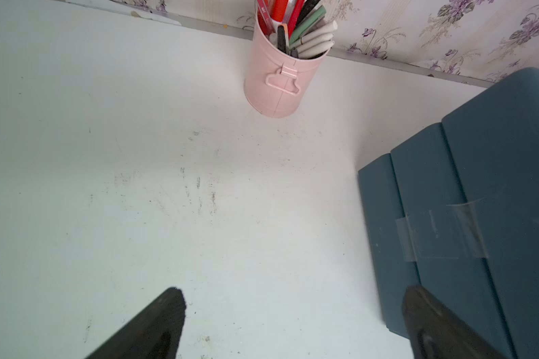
Question: In which direction and by how much should the end effector translate sideways to align with the pink pen cup at pixel (277, 77)? No need to be exact. Write numbers in words.
Answer: Left twenty-two millimetres.

Question: Point the gripper at the pink pen cup at pixel (277, 77): going by the camera picture, up or down?
Answer: Up.

Question: Compute the distance along the gripper's forward axis from the finger tips to the pink pen cup at pixel (277, 77). No need to be exact. Write numbers in words.
Answer: Two hundred thirty-one millimetres.

